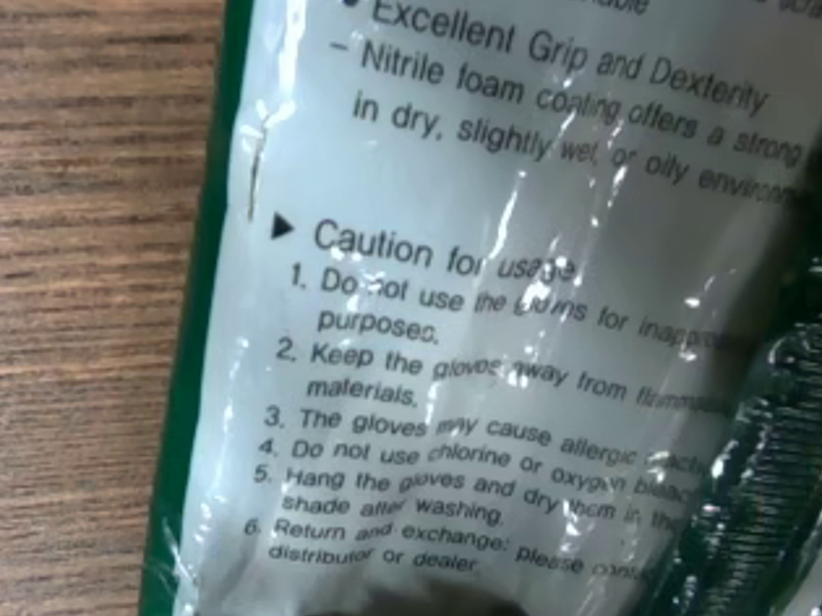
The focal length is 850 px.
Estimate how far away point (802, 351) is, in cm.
8.3
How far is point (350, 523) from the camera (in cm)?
8.3
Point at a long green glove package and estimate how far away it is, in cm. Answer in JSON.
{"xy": [724, 330], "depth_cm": 8.1}
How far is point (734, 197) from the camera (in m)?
0.076
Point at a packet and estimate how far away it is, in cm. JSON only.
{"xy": [538, 77], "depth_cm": 6.9}
